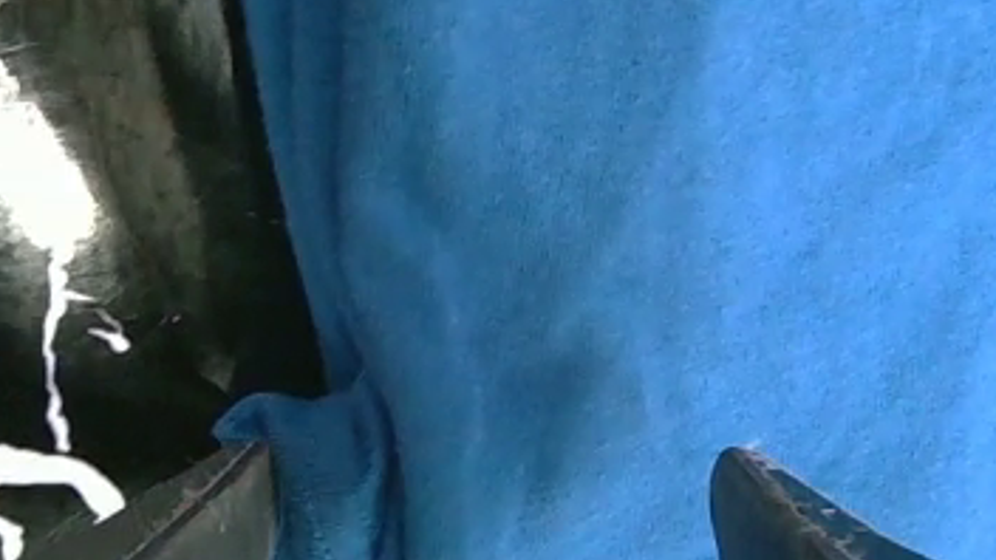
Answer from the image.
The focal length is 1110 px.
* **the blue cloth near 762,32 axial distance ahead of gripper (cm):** 4.4
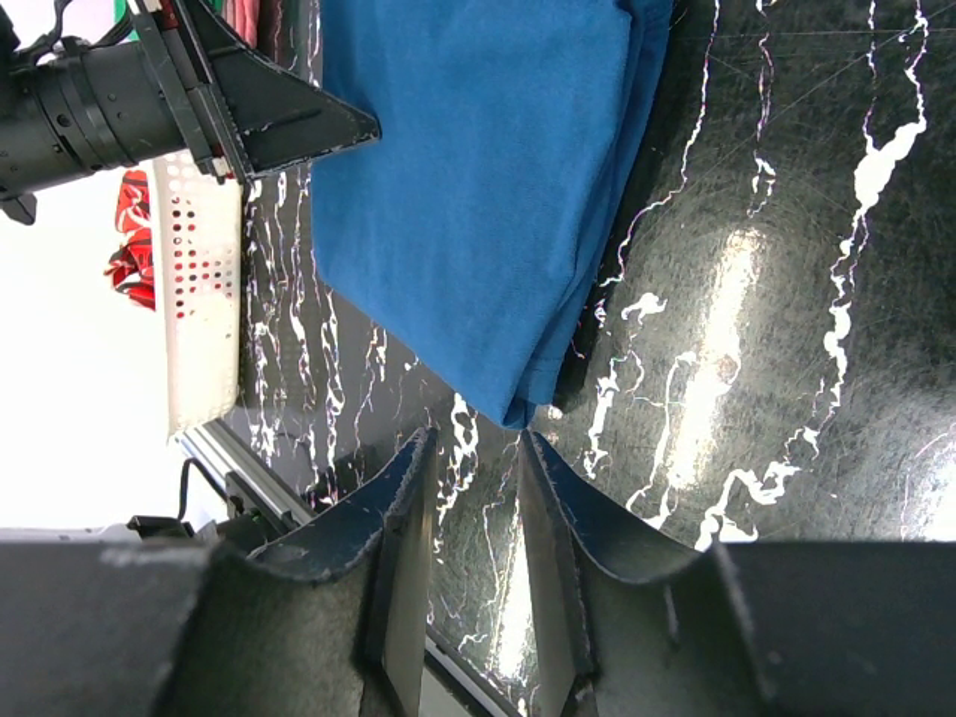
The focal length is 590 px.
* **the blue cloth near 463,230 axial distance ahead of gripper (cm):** 16.4
